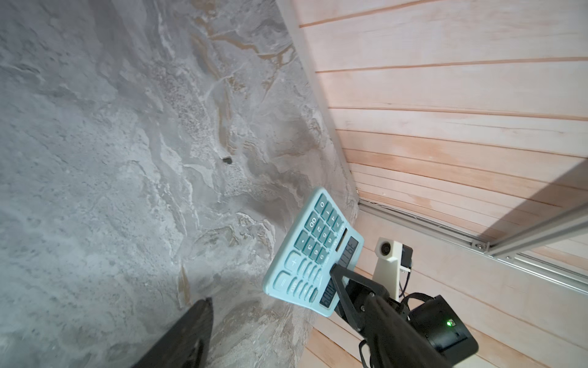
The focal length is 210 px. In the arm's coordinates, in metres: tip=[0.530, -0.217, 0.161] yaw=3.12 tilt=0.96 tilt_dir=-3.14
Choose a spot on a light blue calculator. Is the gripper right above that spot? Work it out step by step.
Light blue calculator: pixel (311, 251)
Going straight down, the gripper lands at: (152, 211)
Offset right in the image ~ 0.102 m
Offset up in the image ~ -0.068 m
Image right, in the arm's axes = (cos(yaw), sin(yaw)) = (cos(3.12), sin(3.12)) = (-1.000, 0.022)
Image up, in the arm's axes = (-sin(yaw), cos(yaw)) = (-0.022, -1.000)
Move = offset right * image right + offset up * image up = 0.102 * (-1.000, 0.022) + (-0.068) * (-0.022, -1.000) = (-0.101, 0.070) m
Target = tip + move = (0.530, -0.217) + (-0.101, 0.070) = (0.429, -0.147) m
Distance to move = sqrt((-0.101)**2 + 0.070**2) = 0.123 m
Lined up (within 0.02 m)? 0.123 >= 0.02, so no
